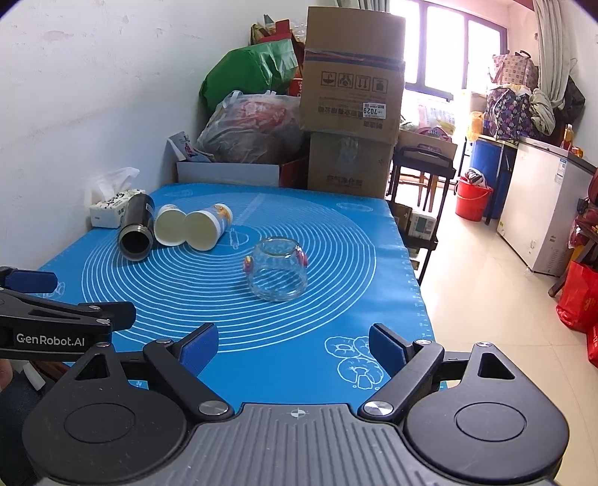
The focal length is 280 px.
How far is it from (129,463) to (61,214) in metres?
0.651

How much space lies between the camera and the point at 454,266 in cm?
143.2

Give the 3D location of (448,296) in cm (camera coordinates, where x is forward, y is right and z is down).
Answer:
(119.5, 71.5, 16.4)

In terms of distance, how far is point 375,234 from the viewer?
1.851ft

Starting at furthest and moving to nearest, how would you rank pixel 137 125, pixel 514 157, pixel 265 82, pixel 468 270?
pixel 514 157 → pixel 468 270 → pixel 265 82 → pixel 137 125

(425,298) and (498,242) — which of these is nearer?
(425,298)

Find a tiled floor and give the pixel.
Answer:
[486, 284]

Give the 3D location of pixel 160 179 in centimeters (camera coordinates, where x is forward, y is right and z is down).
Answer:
(80.5, -45.3, -26.8)

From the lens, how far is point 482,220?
6.961 feet

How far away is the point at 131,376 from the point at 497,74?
10.330 ft

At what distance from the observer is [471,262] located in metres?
1.485

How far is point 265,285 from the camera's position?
0.373 meters

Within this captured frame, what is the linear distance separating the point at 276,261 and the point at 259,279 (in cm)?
4.4

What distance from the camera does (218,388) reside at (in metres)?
0.244

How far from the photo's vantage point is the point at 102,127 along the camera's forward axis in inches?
19.67

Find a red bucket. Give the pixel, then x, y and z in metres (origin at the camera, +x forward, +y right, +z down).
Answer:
(473,198), at (1.976, 1.463, -0.531)

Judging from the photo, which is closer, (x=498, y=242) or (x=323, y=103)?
(x=323, y=103)

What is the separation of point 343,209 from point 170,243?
416 mm

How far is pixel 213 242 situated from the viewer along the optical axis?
1.503ft
